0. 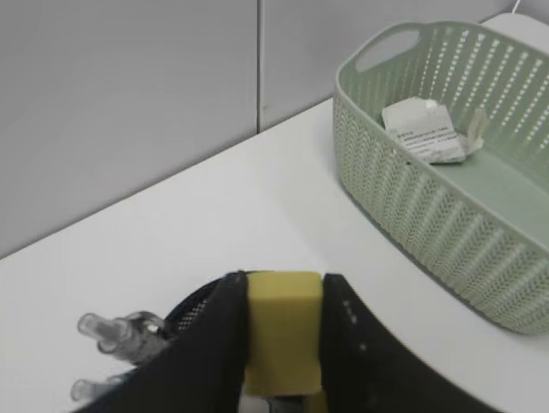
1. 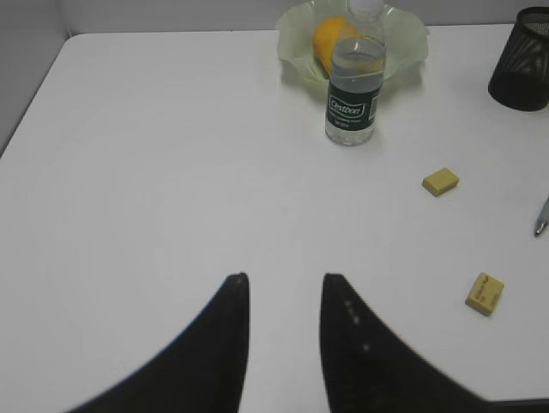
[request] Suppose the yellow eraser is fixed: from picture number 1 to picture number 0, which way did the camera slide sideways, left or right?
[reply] Right.
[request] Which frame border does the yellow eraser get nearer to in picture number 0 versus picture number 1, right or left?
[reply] Left.
